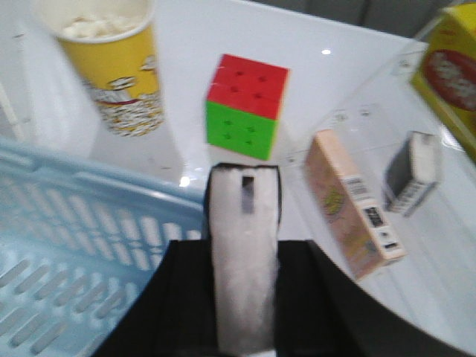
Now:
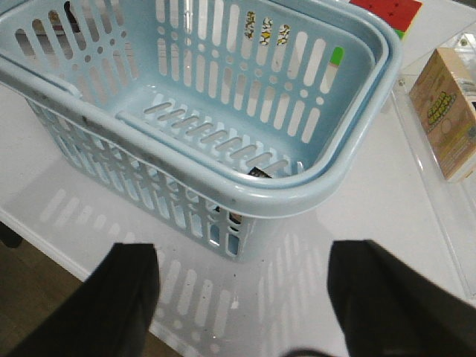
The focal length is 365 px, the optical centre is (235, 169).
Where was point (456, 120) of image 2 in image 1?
[352, 225]
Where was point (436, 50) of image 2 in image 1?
[316, 135]
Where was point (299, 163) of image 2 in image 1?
hidden
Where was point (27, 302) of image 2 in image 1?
out of view
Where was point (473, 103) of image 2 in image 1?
[365, 211]
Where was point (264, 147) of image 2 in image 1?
hidden
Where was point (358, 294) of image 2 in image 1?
on the gripper
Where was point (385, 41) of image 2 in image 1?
hidden
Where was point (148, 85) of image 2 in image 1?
out of view
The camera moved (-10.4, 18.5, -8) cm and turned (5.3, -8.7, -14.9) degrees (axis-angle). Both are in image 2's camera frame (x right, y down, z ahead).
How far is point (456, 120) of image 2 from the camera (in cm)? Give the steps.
Match in image 1: (352, 225)
Lens distortion: small
Corrected for the turn = (352, 225) rotated by (-5.3, 8.7, 14.9) degrees = (395, 303)
Disparity in y = 303 − 120 = 183 px
Pixels from centre = 303 − 169 = 134 px
Depth = (focal length × move down − pixels from centre × move ahead) ÷ disparity = (365 × 18.5 − 134 × (-8)) ÷ 183 = (6752.5 − (-1072)) ÷ 183 = 7824.5 ÷ 183 = 42.8 cm
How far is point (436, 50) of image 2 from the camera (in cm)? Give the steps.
Match in image 1: (316, 135)
Lens distortion: small
Corrected for the turn = (316, 135) rotated by (-5.3, 8.7, 14.9) degrees = (378, 198)
Disparity in y = 198 − 50 = 148 px
Pixels from centre = 198 − 169 = 29 px
Depth = (focal length × move down − pixels from centre × move ahead) ÷ disparity = (365 × 18.5 − 29 × (-8)) ÷ 148 = (6752.5 − (-232)) ÷ 148 = 6984.5 ÷ 148 = 47.2 cm
